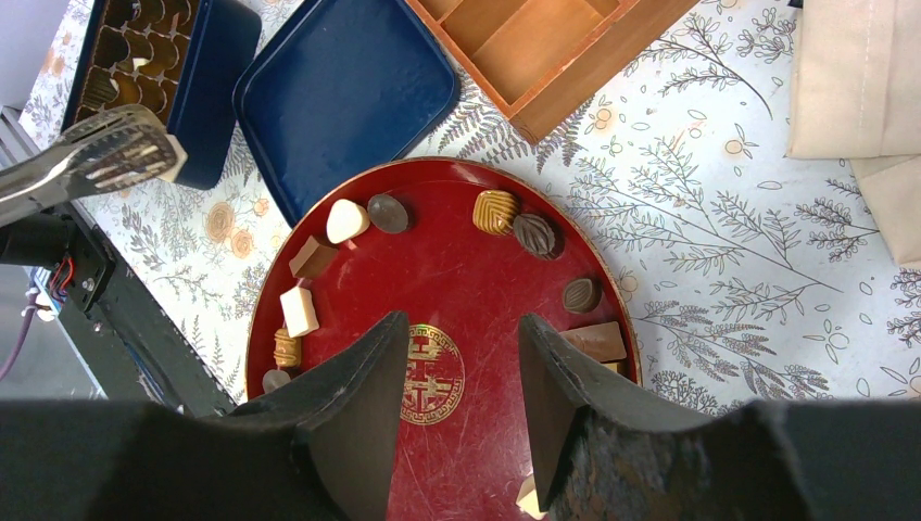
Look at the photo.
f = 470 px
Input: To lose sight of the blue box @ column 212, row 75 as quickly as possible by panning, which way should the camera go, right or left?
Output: right
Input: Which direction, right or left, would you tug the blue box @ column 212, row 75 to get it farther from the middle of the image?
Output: left
